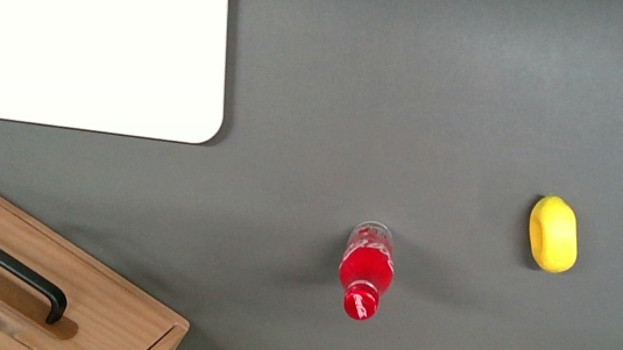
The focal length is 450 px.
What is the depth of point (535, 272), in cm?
53.1
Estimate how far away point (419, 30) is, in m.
0.468
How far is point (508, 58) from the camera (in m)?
0.471
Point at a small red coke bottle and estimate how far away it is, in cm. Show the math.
Pixel: (367, 268)
Opposite edges: (339, 270), (393, 270)
Size in the image = 393 - 339 = 54 px
True size: about 5.0 cm
Depth = focal length * true size / size in the image = 450 * 5.0 / 54 = 41.7 cm
